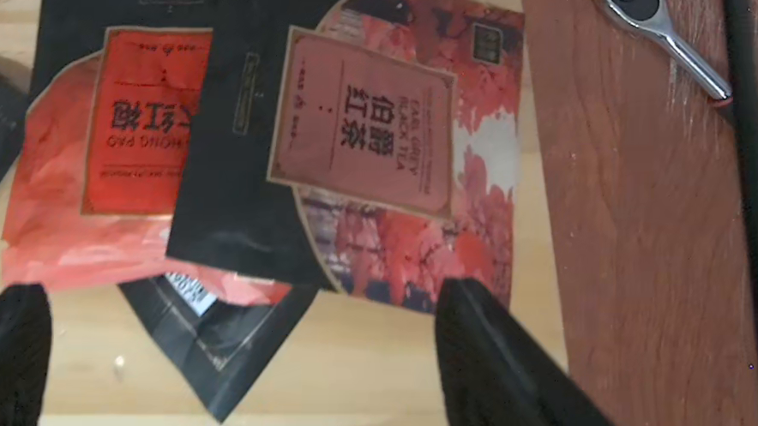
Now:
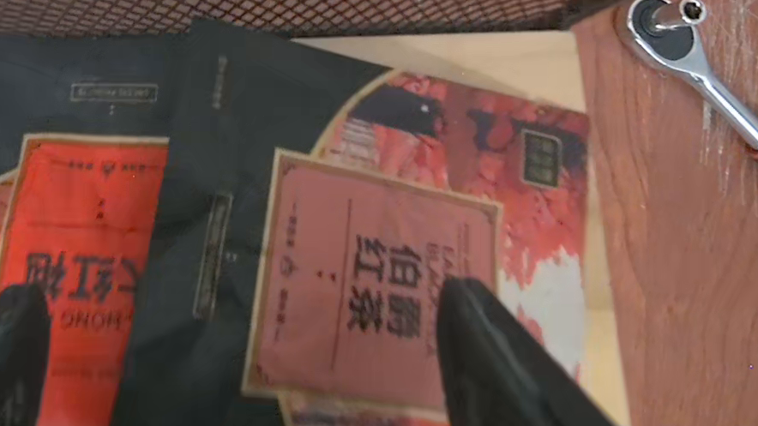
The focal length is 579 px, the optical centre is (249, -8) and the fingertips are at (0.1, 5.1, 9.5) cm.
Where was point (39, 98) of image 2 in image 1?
[116, 2]
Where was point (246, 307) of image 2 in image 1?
[269, 127]
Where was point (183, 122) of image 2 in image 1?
[222, 9]
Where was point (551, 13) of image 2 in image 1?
out of view
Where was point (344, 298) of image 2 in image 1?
[338, 125]
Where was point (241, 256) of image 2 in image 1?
[266, 95]
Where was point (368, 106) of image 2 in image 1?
[357, 1]
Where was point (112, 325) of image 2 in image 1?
[175, 145]
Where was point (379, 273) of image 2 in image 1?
[363, 112]
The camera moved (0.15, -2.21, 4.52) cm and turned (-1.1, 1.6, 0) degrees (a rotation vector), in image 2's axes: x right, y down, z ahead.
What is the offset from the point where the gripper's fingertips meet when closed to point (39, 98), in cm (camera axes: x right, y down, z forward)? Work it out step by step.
Match in image 1: (116, 2)
Lens distortion: small
Corrected for the turn = (116, 2) rotated by (1.1, -1.6, 0) degrees = (99, -9)
Parallax in y = -9 - 98 = -107 px
Pixels from centre = -9 - (-8) = -1 px
Depth = (focal length × move down - pixels from centre × move ahead) / parallax = (579 × (-2.21) - (-1) × 4.52) / (-107) = (-1279.59 - (-4.52)) / (-107) = -1275.07 / (-107) = 11.9 cm
Right of the camera = (x - centre x) × depth / focal length = (39 - 249) × 11.9 / 579 = -4.3 cm
Down from the camera = (y - centre y) × depth / focal length = (98 - (-8)) × 11.9 / 579 = 2.2 cm
From the fingertips = (right, down, depth) - fingertips = (-4.3, 2.2, 11.9) - (0.1, 5.1, 9.5) = (-4.4, -2.9, 2.4) cm
Between the fingers? no
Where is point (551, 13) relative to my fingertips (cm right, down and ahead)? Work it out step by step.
Match in image 1: out of view, so can't triangulate
Depth ≈ 12.7 cm
Right of the camera = (x - centre x) × depth / focal length = (551 - 249) × 12.7 / 579 = 6.6 cm
Down from the camera = (y - centre y) × depth / focal length = (13 - (-8)) × 12.7 / 579 = 0.5 cm
From the fingertips = (right, down, depth) - fingertips = (6.6, 0.5, 12.7) - (0.1, 5.1, 9.5) = (6.5, -4.6, 3.2) cm
Between the fingers? no
